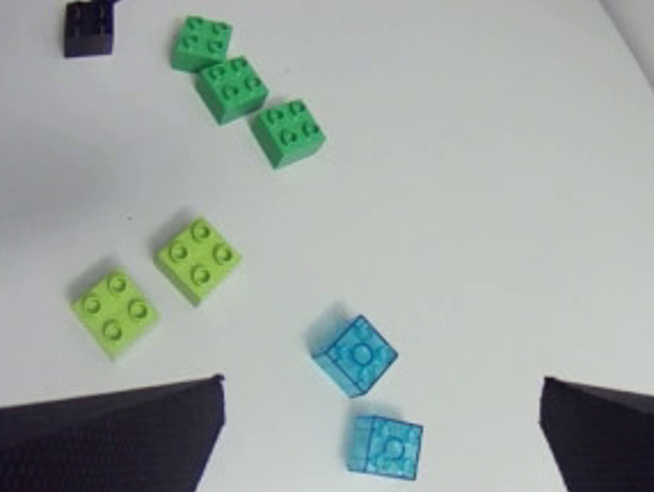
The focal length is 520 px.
Operator: If you traced a finger across the picture starting from its left side, would it hit the lime brick at pixel (197, 259) after the blue brick at pixel (355, 360)?
A. yes
B. no
Robot: B.
Operator: A hand sweeping in sideways from the left side of the frame would come level with which one first, the lime brick at pixel (197, 259) or the blue brick at pixel (355, 360)?
A. the blue brick
B. the lime brick
Robot: B.
